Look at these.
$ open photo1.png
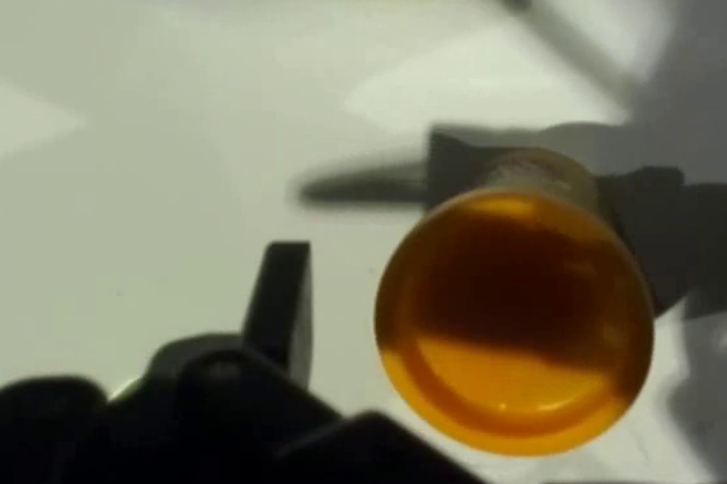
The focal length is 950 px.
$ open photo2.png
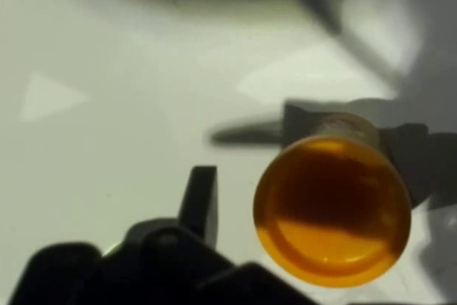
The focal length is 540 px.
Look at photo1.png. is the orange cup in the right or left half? right
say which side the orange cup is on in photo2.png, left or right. right
